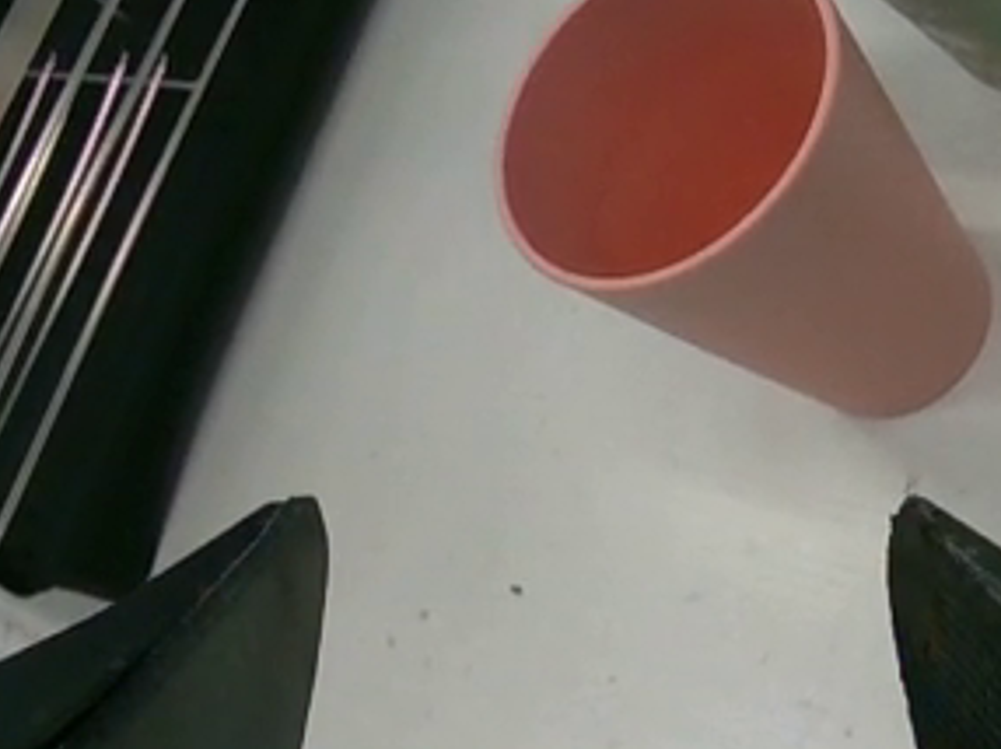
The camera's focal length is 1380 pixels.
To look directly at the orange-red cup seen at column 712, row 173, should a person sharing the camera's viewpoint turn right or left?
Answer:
right
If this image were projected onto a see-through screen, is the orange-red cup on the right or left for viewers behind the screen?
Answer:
left
